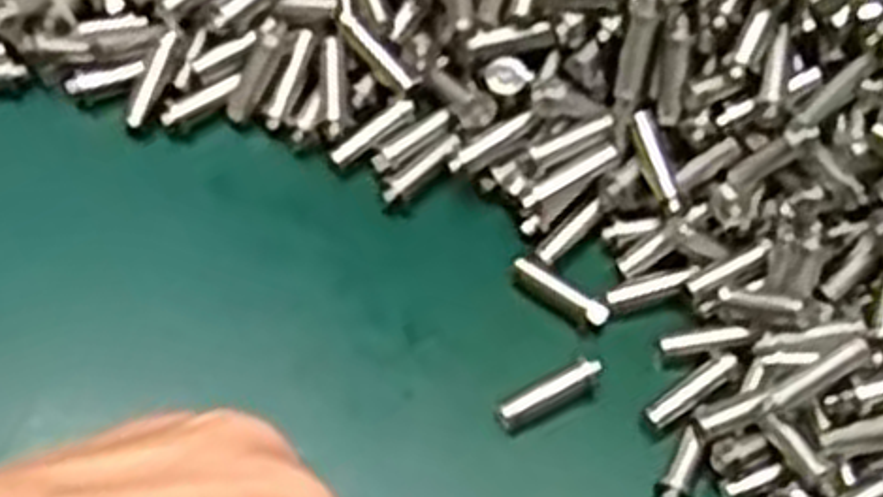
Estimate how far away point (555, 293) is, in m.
0.268
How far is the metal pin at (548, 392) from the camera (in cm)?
26.1
